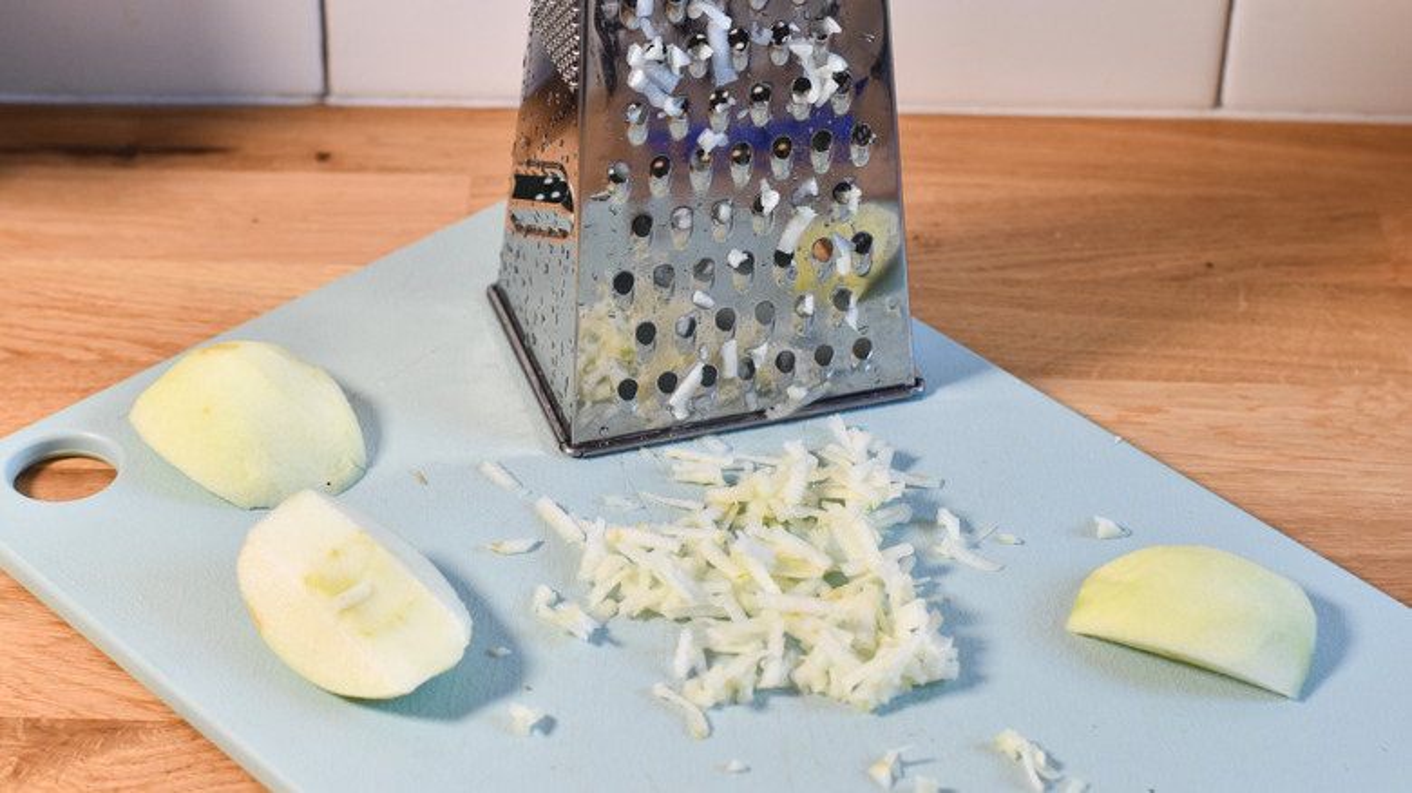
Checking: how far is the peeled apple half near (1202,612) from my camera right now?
66.8 cm
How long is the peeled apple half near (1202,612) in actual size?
6.7 cm
